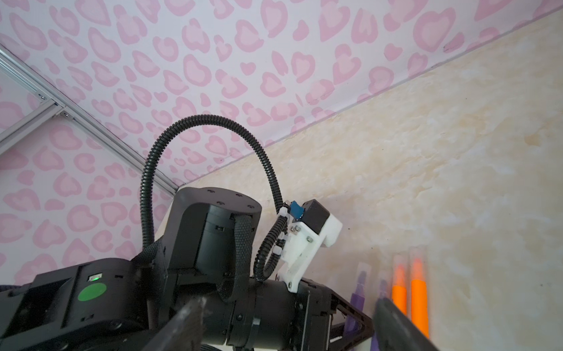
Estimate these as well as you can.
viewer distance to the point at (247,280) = 17.4 cm.
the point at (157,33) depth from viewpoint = 53.4 cm.
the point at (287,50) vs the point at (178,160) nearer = The point at (287,50).
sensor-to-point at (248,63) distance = 54.9 cm.
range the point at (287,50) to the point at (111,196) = 67.2 cm.
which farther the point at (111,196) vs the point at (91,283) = The point at (111,196).
